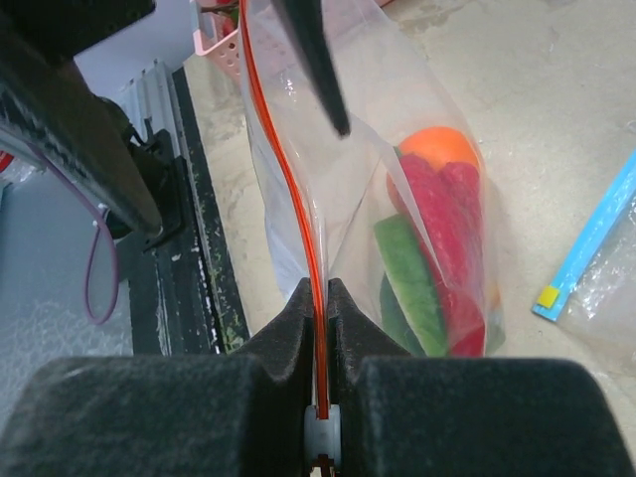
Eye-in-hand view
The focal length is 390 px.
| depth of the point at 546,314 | 26.8 centimetres |
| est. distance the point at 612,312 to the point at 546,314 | 3.9 centimetres |
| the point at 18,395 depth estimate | 50.0 centimetres |
